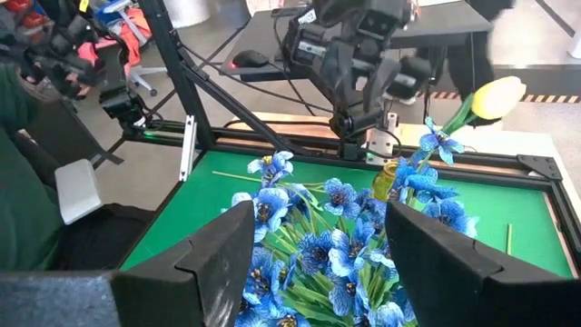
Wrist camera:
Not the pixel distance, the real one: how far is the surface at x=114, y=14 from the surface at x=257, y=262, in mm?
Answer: roughly 3081 millimetres
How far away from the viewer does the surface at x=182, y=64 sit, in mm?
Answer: roughly 578 millimetres
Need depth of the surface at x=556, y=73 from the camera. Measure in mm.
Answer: roughly 2429 millimetres
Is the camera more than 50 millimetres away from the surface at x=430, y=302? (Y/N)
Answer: Y
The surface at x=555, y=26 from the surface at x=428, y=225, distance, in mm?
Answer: roughly 4292 millimetres
